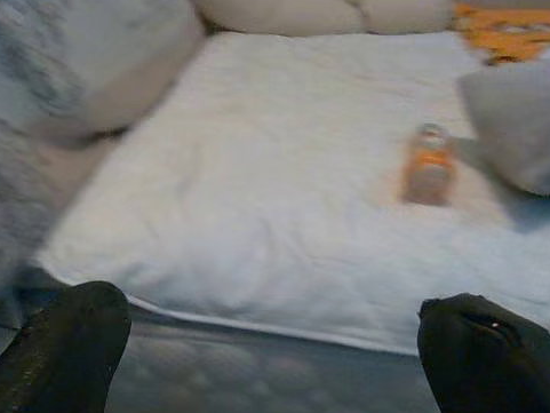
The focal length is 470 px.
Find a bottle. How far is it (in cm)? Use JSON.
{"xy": [428, 168], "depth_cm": 54.5}
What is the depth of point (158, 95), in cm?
86.8
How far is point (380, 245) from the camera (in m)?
0.518
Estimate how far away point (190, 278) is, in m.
0.512
